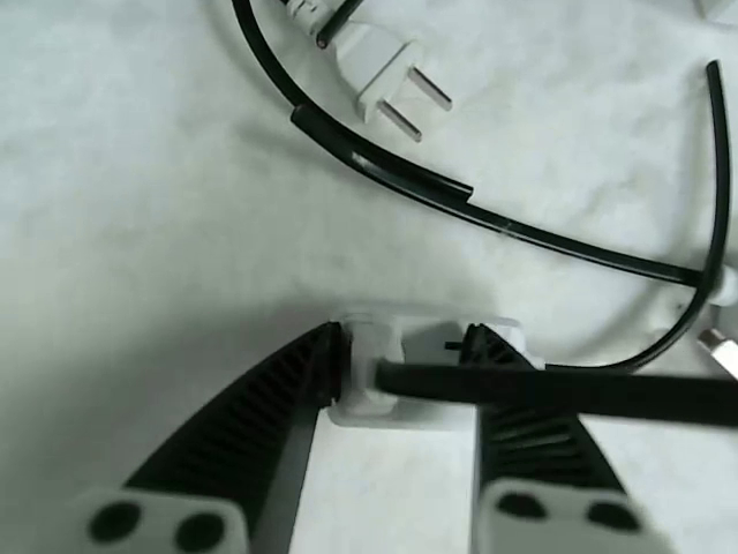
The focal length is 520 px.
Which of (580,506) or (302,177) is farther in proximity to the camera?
(302,177)

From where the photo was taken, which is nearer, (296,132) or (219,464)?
(219,464)

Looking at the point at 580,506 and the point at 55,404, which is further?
the point at 55,404

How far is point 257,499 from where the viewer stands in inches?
3.19

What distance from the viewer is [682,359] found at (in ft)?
0.491

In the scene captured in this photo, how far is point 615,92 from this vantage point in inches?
6.07

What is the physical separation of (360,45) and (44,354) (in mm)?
115

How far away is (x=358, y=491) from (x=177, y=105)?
11.4 cm

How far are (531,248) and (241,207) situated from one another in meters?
0.082

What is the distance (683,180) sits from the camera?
15.4cm

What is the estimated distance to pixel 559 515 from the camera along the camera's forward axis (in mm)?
75

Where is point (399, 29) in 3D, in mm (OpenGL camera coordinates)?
(6, 70, -148)

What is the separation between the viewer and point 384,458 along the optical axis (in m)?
0.141

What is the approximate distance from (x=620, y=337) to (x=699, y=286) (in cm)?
2.6

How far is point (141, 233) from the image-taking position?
0.451ft

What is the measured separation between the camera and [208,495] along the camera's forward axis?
3.17 inches

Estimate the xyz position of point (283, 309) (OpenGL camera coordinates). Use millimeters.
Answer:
(-26, -9, -140)
